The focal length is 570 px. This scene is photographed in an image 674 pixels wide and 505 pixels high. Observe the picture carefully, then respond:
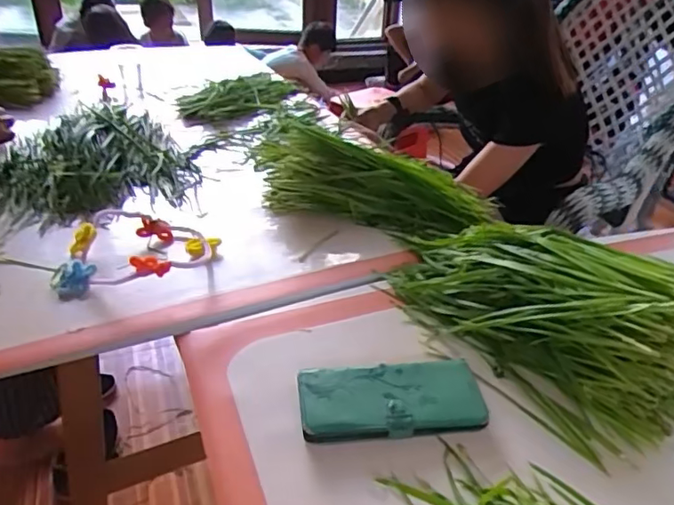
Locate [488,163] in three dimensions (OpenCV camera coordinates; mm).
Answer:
(309, -182, 1157)

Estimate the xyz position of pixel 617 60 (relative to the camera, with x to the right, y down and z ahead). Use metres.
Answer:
(0.711, -0.488, 1.441)

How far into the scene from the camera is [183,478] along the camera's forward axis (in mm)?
1224

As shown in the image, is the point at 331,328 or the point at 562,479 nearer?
the point at 562,479

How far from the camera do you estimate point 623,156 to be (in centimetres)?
142.5

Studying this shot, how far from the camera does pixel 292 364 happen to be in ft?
1.82

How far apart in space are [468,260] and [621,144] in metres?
1.05

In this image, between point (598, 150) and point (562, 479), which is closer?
point (562, 479)

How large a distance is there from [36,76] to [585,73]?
1312 millimetres

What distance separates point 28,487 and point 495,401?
108.0cm

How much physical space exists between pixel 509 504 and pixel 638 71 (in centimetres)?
131.1

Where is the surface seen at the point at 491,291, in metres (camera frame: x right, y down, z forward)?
(0.157, 0.039, 0.580)

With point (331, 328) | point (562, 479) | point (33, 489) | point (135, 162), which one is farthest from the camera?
point (33, 489)

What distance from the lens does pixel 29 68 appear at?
3.733 ft

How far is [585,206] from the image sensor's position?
1087mm

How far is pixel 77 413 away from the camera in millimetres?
762

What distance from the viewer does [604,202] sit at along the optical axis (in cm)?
109.3

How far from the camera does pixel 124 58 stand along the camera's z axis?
1279 mm

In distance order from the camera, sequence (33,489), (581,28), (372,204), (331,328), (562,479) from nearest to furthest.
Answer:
(562,479)
(331,328)
(372,204)
(33,489)
(581,28)

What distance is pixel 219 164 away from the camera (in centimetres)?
94.2

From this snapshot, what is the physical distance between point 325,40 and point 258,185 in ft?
6.67

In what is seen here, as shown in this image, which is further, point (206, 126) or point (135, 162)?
point (206, 126)

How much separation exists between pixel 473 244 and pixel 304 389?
0.885 feet
